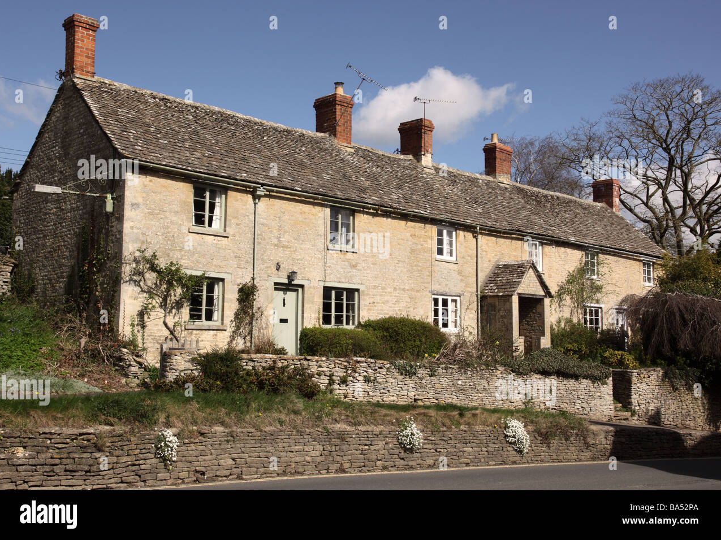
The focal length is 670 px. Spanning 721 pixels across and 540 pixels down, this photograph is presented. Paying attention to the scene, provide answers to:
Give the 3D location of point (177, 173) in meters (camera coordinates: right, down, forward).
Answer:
(-5.08, -2.70, 18.72)

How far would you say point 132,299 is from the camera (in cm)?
1782

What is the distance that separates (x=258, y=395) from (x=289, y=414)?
3.10 feet

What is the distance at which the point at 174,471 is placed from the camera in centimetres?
1252

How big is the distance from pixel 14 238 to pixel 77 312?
18.0 ft

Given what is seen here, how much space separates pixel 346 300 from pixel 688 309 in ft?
42.4

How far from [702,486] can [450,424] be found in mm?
5614

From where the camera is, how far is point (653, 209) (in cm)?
4401

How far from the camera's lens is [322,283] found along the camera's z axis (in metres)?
21.6

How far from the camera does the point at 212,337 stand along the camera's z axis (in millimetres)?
19038

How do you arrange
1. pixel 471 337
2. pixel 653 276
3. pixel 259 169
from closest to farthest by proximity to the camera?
pixel 259 169, pixel 471 337, pixel 653 276

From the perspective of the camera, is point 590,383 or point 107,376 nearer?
point 107,376

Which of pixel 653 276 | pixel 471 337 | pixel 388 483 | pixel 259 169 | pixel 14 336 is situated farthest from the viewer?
pixel 653 276

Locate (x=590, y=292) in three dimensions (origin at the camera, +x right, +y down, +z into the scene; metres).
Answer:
(10.18, 1.02, 29.91)

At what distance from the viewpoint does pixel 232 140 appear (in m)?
21.9

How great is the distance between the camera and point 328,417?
1534cm

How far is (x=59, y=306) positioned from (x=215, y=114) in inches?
325

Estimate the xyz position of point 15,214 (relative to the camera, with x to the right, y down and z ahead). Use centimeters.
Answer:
(-1178, -190, 2299)

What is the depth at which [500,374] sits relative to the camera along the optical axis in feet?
70.2

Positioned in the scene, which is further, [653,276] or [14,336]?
[653,276]

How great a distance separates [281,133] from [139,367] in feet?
35.5

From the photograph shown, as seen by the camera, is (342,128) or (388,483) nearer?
(388,483)

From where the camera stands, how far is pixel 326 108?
26.5m
